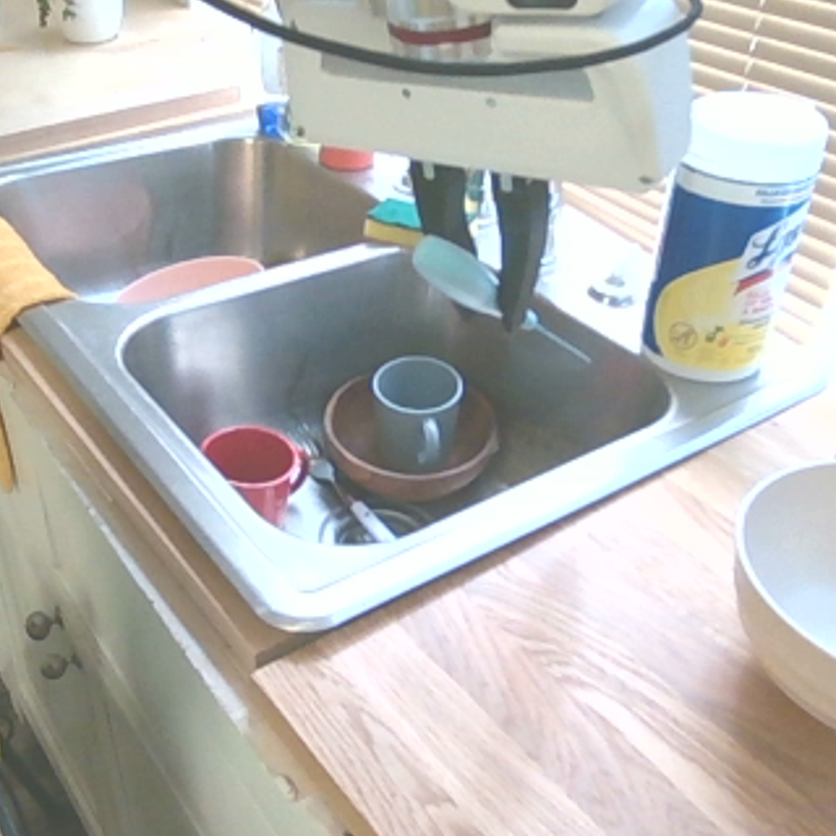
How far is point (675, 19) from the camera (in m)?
0.419
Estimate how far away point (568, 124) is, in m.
0.443
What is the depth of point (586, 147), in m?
0.444
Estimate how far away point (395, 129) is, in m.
0.508
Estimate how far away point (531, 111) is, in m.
0.450
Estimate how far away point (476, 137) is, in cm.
47.8
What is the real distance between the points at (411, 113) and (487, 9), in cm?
7.1
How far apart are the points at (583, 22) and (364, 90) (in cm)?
13.2
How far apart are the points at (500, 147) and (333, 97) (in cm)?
9.7
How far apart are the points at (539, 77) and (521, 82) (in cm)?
0.9
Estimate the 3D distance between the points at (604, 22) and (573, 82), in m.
0.035
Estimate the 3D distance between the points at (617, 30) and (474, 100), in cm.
8.3
